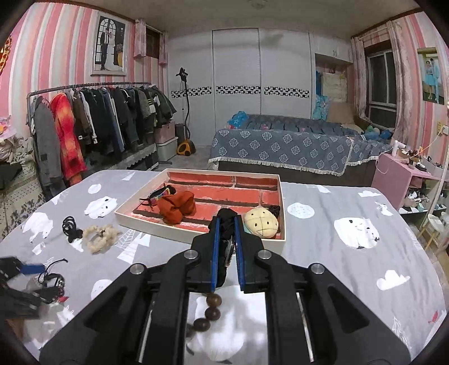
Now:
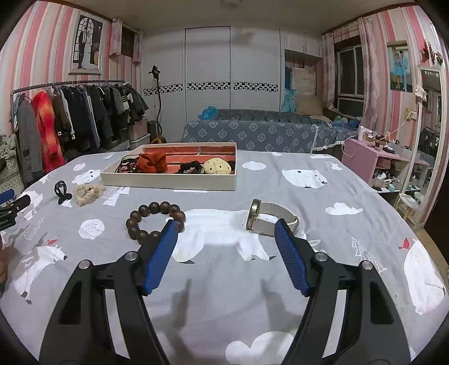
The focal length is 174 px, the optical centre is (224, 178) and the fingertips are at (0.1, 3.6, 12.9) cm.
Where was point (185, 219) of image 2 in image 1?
[221, 304]
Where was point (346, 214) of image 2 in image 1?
[395, 286]
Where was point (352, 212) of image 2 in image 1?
[400, 282]
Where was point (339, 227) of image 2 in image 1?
[386, 306]
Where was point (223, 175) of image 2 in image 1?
[272, 239]
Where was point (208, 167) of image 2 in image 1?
[252, 222]
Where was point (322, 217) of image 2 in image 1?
[373, 295]
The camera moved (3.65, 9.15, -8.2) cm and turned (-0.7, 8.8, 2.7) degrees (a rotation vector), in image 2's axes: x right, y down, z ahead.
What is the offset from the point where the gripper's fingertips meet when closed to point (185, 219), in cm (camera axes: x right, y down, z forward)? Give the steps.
In image 1: (221, 304)
Lens distortion: too large to triangulate
Estimated depth ≈ 25.5 cm
Right of the camera ≈ -5.9 cm
Down from the camera ≈ 6.3 cm
From the fingertips = (right, down, depth) - fingertips = (-5.9, 6.3, 25.5) - (0.1, 3.6, 12.9) = (-6.0, 2.7, 12.6) cm
Between the fingers? no
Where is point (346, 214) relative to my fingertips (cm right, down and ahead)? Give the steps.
In image 1: (395, 286)
Lens distortion: too large to triangulate
Estimated depth ≈ 24.4 cm
Right of the camera ≈ 21.4 cm
Down from the camera ≈ 6.2 cm
From the fingertips = (right, down, depth) - fingertips = (21.4, 6.2, 24.4) - (0.1, 3.6, 12.9) = (21.3, 2.6, 11.5) cm
Between the fingers? no
